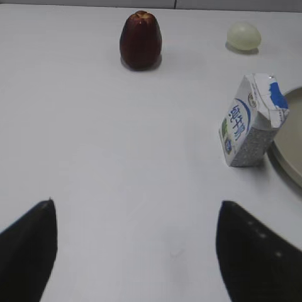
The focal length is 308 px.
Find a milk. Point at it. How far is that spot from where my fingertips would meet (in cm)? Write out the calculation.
Where the fingertips would meet: at (137, 225), depth ≈ 12.0 cm
Milk: at (253, 119), depth ≈ 35.4 cm
Ahead = object depth − fingertip depth = 35.4 − 12.0 = 23.4 cm
Right of the fingertips ≈ 13.7 cm
Down from the fingertips ≈ -5.9 cm
Total distance = √(ahead² + right² + down²) = √(23.4² + 13.7² + (-5.9)²) = 27.7 cm
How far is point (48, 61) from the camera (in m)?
0.54
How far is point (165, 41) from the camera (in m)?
0.60
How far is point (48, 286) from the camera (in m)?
0.31
